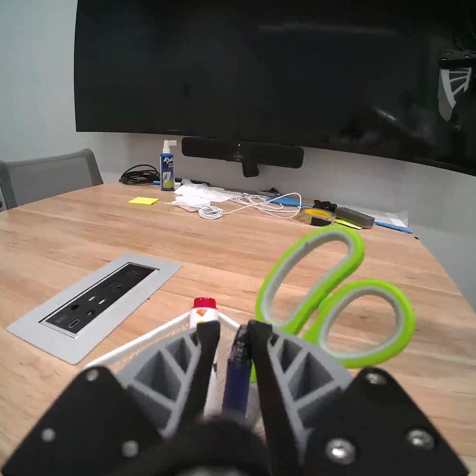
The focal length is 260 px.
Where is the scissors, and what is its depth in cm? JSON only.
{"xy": [318, 298], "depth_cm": 13.6}
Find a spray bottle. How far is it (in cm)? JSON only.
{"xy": [166, 159], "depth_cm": 98.1}
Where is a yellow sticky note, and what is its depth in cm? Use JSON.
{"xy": [137, 200], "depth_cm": 85.3}
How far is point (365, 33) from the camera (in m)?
0.707
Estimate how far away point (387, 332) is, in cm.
34.1
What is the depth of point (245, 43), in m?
0.825
